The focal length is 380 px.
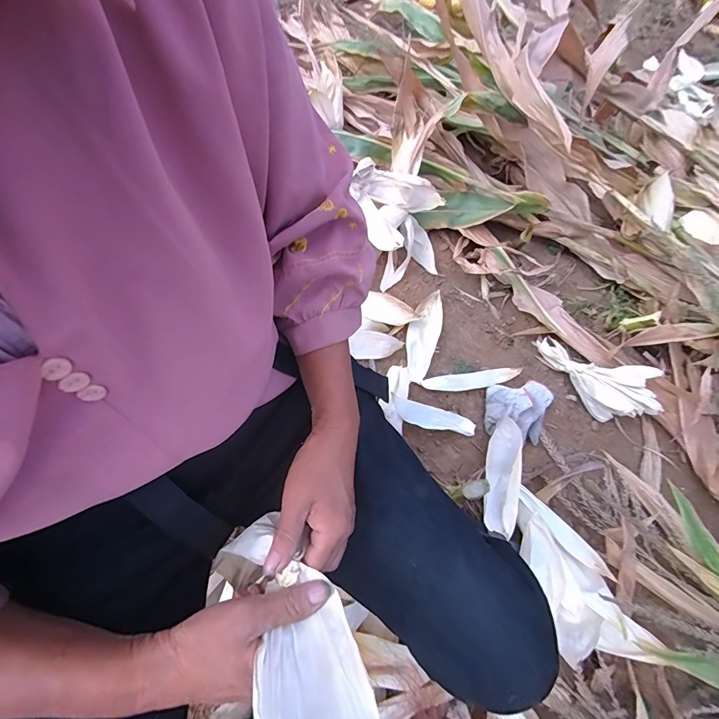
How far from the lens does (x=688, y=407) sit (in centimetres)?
82.0

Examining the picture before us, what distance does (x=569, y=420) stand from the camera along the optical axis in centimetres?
84.0

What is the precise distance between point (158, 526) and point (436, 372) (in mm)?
679

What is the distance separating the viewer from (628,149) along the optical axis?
106.6cm

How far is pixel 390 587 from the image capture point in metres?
0.32

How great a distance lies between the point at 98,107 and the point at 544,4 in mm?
1647

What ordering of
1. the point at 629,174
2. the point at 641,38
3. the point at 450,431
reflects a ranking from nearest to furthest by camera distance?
1. the point at 450,431
2. the point at 629,174
3. the point at 641,38

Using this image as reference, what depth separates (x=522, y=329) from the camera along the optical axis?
3.140 feet

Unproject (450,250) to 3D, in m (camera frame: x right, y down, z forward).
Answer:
(0.251, -0.299, 1.057)

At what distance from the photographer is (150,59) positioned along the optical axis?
15.8cm

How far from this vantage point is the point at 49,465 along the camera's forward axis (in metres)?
0.21

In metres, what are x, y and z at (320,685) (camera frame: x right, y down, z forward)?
(-0.024, 0.201, 0.237)

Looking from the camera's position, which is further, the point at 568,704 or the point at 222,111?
the point at 568,704

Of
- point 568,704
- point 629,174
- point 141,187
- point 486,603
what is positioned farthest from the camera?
point 629,174

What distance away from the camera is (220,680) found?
0.24m

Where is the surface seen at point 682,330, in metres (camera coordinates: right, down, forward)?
(0.691, -0.062, 0.822)

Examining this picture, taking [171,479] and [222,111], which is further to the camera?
[171,479]

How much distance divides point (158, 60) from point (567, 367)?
91.6cm

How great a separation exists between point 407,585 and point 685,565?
55.8cm

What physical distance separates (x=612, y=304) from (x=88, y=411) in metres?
1.10

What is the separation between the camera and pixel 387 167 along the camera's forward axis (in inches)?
38.58

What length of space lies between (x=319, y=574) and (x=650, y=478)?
0.82 metres

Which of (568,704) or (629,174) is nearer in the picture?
(568,704)
